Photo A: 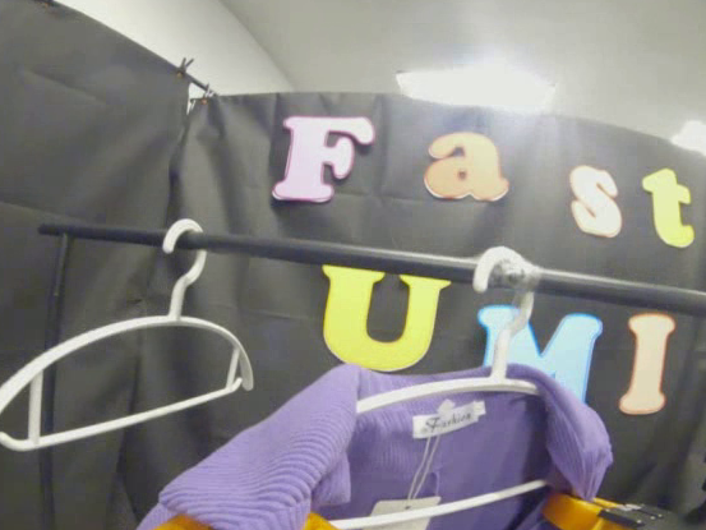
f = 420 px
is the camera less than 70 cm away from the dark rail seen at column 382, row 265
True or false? True.
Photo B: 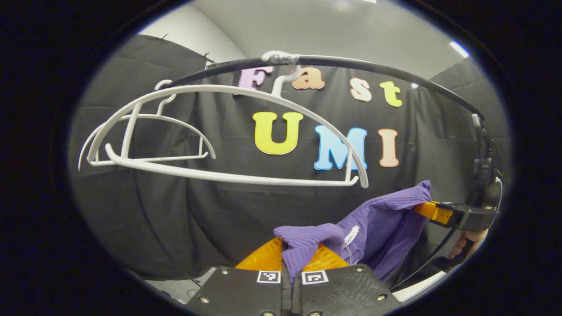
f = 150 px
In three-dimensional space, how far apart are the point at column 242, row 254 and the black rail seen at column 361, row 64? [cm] 127.6 cm.
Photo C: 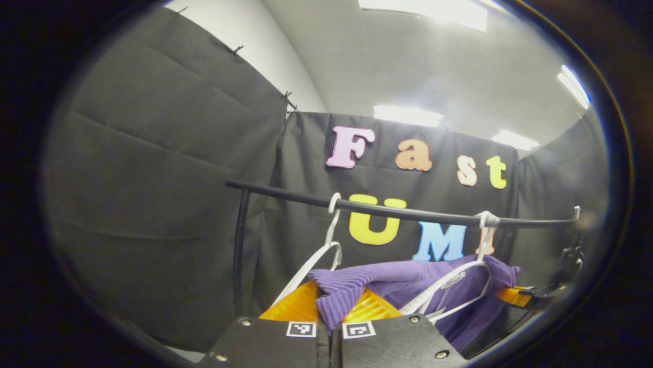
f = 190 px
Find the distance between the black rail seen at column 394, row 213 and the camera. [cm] 29.0 cm.
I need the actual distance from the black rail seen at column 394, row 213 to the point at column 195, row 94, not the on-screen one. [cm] 95.2 cm.
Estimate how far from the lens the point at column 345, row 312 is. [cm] 8.2 cm.
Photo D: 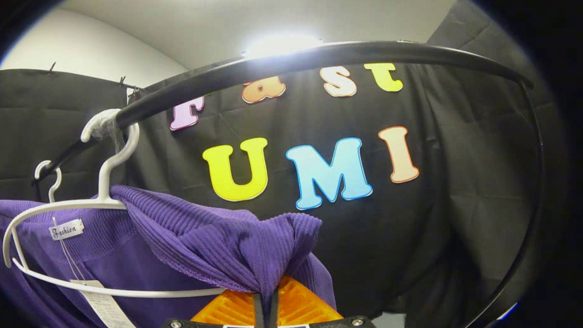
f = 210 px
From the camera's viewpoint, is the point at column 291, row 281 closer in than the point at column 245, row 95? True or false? True.
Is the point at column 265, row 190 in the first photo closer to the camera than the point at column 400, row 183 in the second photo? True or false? False.
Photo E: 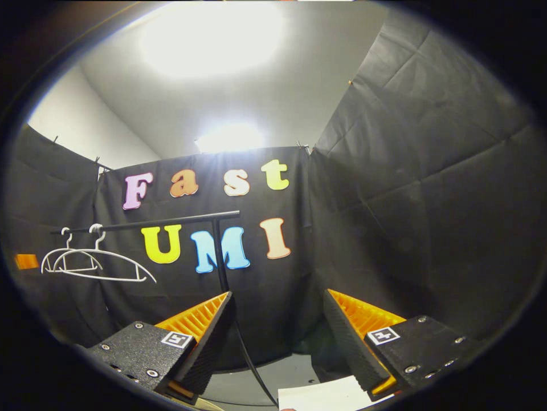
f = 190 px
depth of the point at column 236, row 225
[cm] 101.6 cm.
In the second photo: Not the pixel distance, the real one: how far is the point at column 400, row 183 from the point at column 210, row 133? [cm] 141.9 cm.
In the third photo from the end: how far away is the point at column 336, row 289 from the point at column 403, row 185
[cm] 109.6 cm.
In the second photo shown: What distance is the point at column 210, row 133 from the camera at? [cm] 96.3 cm.
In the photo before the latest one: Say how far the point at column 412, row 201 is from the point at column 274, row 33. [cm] 238.8 cm.
